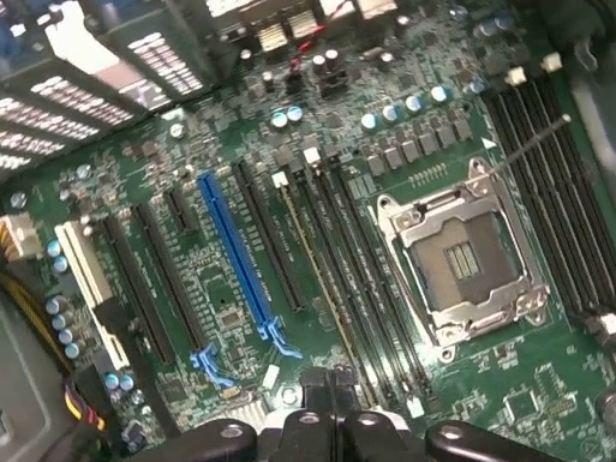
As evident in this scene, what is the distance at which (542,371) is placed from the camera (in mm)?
278

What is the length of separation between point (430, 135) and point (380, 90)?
0.124 ft

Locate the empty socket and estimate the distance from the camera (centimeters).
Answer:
[461,255], 27.2 centimeters

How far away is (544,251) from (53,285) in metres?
0.284

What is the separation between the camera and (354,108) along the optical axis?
10.52 inches

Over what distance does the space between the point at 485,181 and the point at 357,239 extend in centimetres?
7.8

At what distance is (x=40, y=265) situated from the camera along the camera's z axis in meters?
0.271

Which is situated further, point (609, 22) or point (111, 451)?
point (111, 451)

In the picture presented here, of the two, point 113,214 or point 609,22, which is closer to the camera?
point 609,22

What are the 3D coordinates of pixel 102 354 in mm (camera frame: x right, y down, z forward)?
(-120, 72, 273)

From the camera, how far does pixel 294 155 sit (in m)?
0.268

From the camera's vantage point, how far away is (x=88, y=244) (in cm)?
26.5

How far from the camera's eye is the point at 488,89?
25.6 centimetres

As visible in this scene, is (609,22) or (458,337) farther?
(458,337)

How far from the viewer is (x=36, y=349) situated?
259mm

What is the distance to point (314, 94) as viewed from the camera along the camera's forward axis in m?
0.267

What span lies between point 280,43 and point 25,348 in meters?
0.214

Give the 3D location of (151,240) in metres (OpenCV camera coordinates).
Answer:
(-0.088, 0.005, 0.263)
